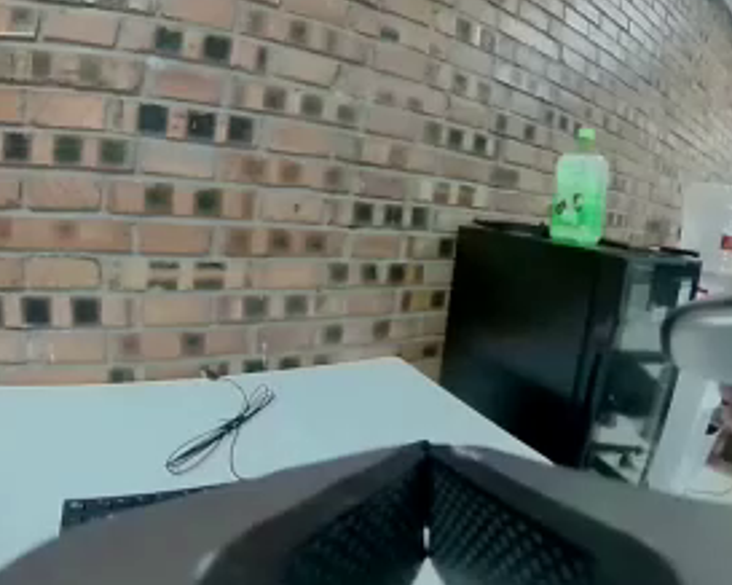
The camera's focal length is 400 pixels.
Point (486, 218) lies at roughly 35.6 inches from the camera.
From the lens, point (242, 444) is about 20.8 inches away.
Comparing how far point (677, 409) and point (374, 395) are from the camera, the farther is point (677, 409).
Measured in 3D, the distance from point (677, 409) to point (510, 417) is 39.7 inches.
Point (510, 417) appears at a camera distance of 28.9 inches.
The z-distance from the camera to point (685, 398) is 47.4 inches.
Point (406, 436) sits 22.9 inches from the camera.
